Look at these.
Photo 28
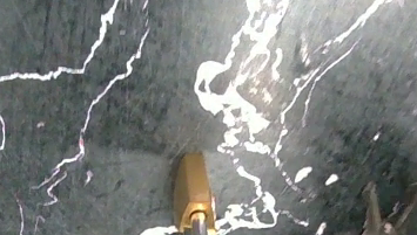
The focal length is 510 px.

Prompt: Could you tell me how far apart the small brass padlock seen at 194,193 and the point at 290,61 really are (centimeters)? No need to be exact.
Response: 5 cm

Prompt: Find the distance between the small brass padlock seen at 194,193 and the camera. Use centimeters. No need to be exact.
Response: 16 cm

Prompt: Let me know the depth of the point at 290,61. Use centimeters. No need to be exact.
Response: 17 cm

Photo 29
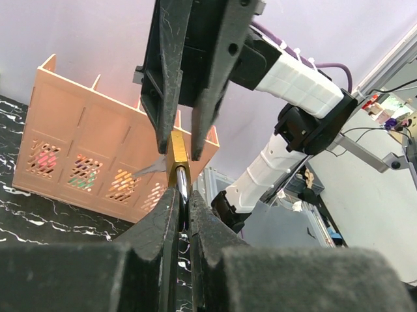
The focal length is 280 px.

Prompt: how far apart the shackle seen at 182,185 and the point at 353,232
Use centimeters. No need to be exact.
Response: 286 cm

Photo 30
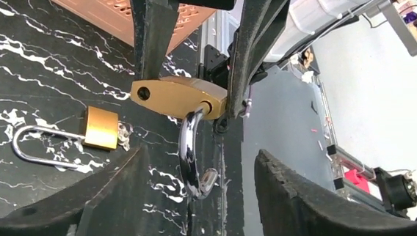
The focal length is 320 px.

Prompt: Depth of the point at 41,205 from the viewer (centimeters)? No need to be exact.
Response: 8 cm

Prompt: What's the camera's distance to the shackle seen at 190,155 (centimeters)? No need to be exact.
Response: 14 cm

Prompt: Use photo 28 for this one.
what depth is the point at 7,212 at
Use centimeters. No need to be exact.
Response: 18 cm

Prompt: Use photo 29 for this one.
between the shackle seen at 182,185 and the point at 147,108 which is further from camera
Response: the point at 147,108

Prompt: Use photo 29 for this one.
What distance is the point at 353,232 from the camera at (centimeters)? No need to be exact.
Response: 260 cm

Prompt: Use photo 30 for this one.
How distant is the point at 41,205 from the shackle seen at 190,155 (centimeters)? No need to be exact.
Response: 7 cm

